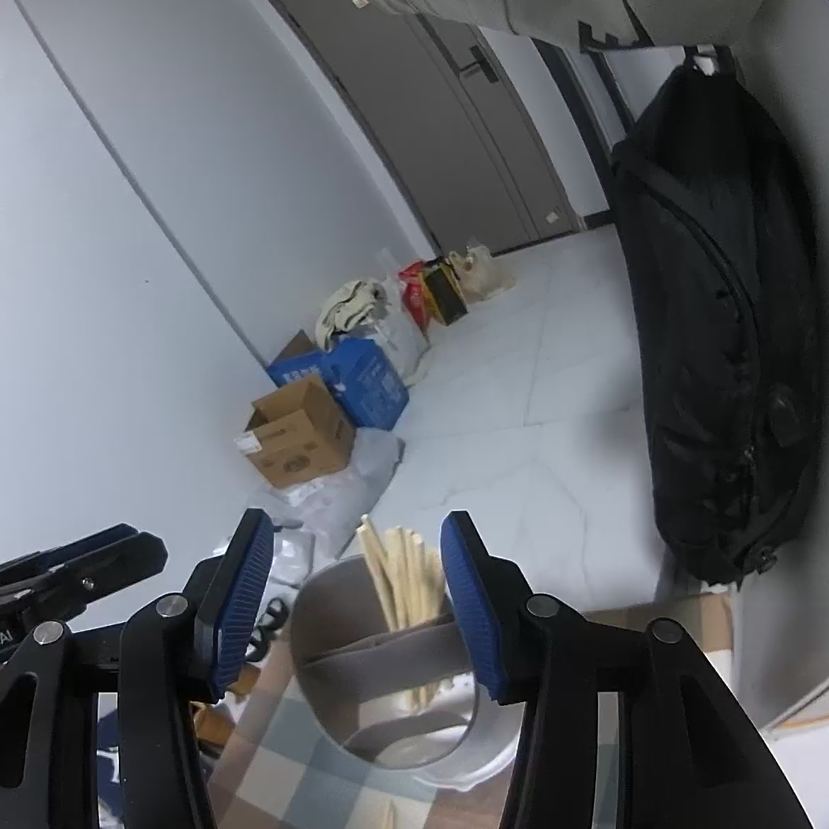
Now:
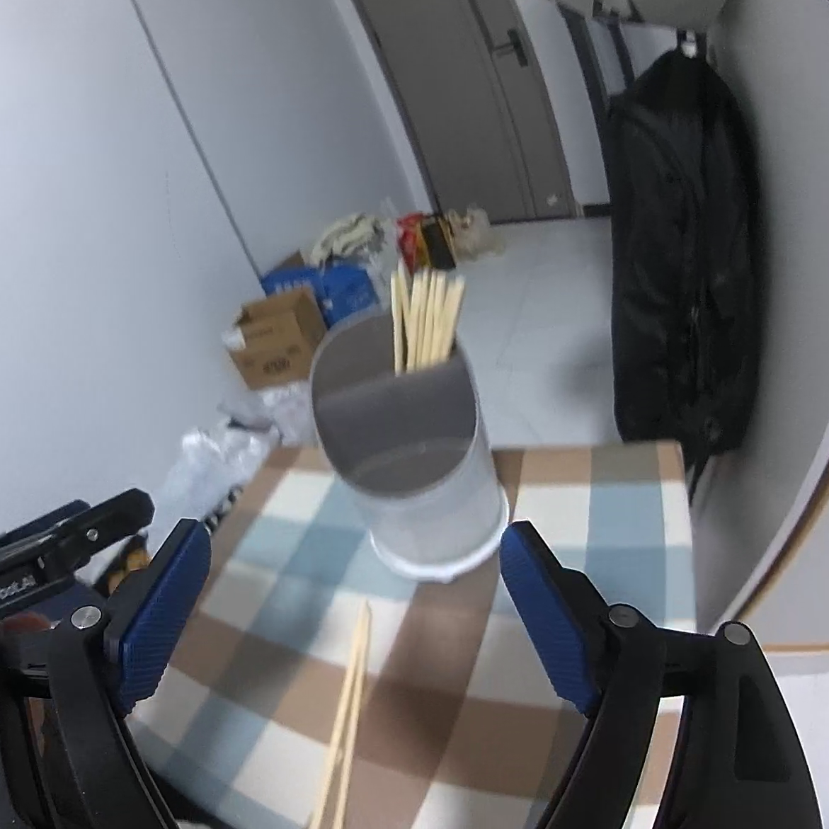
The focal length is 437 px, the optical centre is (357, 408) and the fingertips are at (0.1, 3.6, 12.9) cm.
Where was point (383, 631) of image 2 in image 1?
out of view
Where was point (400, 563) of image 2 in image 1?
[417, 778]
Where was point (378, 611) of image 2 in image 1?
[402, 811]
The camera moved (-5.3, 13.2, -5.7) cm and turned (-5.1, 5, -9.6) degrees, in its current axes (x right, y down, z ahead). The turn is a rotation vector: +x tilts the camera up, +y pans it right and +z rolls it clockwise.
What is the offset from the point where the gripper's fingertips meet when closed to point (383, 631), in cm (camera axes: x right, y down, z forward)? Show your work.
Match in image 1: out of view, so can't triangulate
Estimated depth ≈ 29.2 cm
Right of the camera ≈ 1.9 cm
Down from the camera ≈ 16.4 cm
From the fingertips = (right, down, depth) − fingertips = (1.9, 16.4, 29.2) − (0.1, 3.6, 12.9) = (1.8, 12.8, 16.3) cm
Is that point where the fingertips would close? no
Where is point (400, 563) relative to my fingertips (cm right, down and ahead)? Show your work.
Match in image 1: (417, 778)
Lens distortion: too large to triangulate
Estimated depth ≈ 32.2 cm
Right of the camera ≈ 3.3 cm
Down from the camera ≈ 12.0 cm
From the fingertips = (right, down, depth) − fingertips = (3.3, 12.0, 32.2) − (0.1, 3.6, 12.9) = (3.2, 8.4, 19.3) cm
Is that point where the fingertips would close? no
